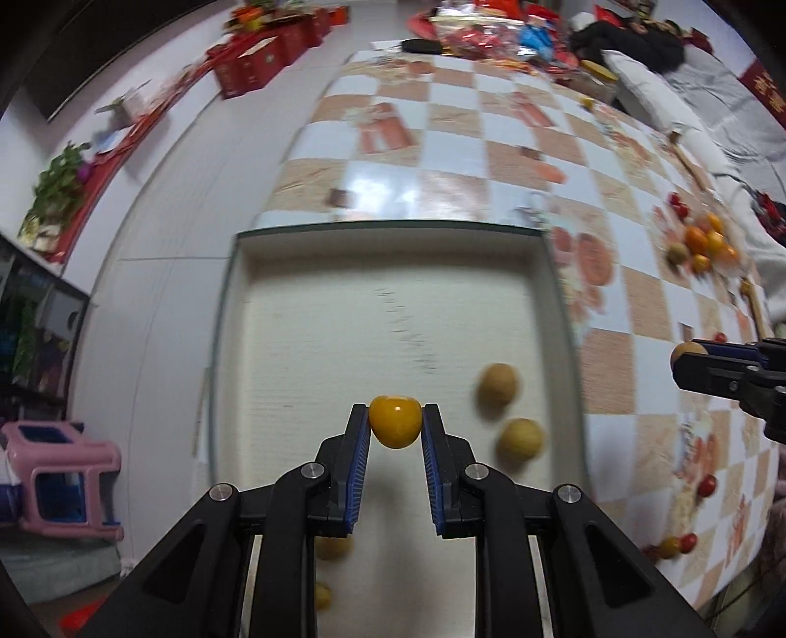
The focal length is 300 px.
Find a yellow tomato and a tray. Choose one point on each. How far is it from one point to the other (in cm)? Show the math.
Yellow tomato: at (396, 422), depth ~ 11.1 cm
Tray: at (555, 314), depth ~ 17.7 cm
Difference in the image plane ~ 11.3 cm
Depth difference = 17.7 - 11.1 = 6.6 cm
Distance = sqrt(difference in the image plane**2 + depth difference**2) = sqrt(11.3**2 + 6.6**2) = 13.1 cm
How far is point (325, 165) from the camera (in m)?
0.24
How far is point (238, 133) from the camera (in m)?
1.07
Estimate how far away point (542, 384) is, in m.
0.18
